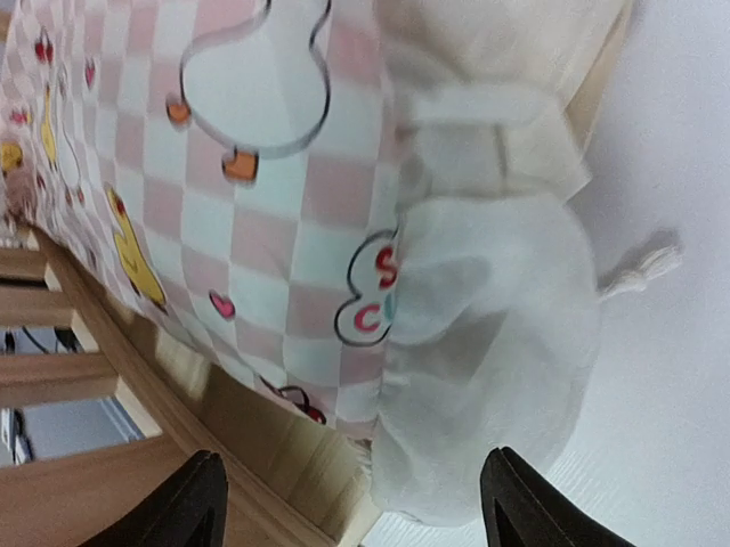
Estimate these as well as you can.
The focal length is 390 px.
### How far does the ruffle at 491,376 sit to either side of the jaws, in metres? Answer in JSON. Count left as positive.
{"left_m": -0.046}

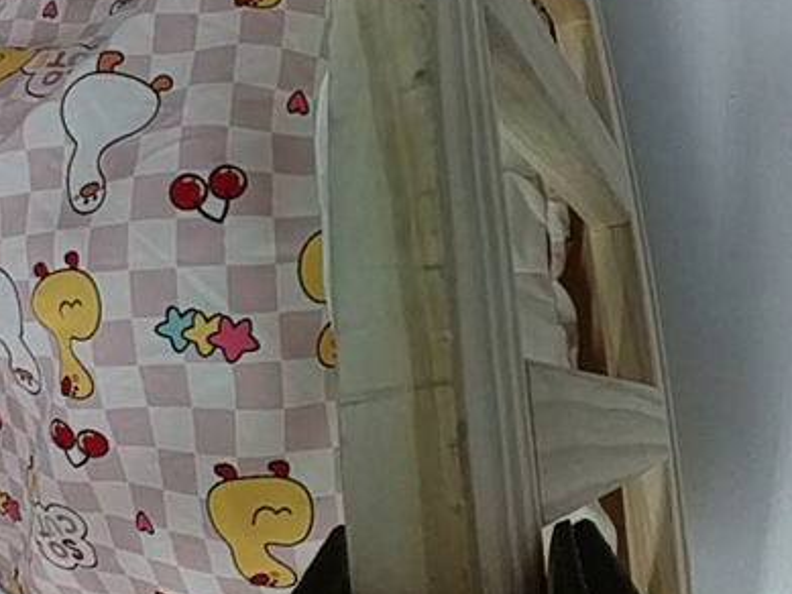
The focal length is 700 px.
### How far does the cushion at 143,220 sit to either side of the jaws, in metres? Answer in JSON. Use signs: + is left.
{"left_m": 0.107}

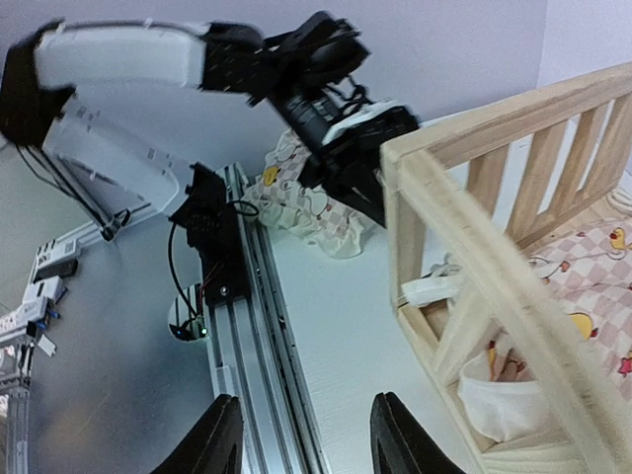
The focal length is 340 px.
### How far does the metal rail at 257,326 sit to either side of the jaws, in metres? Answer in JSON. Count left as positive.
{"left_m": 0.068}

